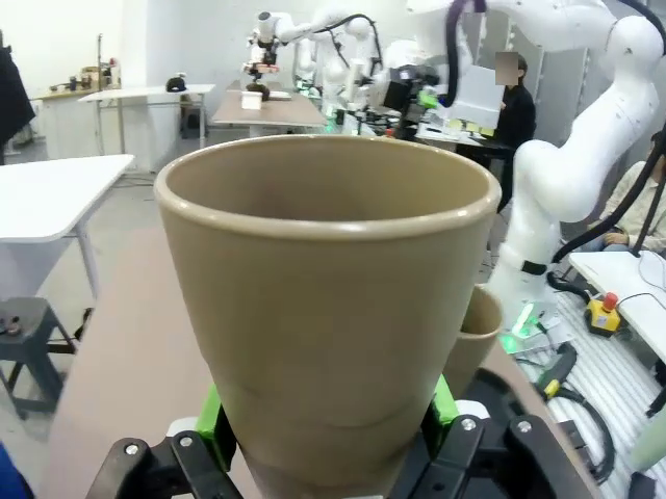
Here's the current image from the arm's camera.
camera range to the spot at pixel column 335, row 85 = 95in.
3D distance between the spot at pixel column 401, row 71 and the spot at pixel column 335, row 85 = 79in.
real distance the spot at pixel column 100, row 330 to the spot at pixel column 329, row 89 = 95in.
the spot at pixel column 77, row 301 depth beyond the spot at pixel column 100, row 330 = 50in.
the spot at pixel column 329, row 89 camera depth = 98in.
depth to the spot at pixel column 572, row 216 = 22in.
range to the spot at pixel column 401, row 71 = 23in.
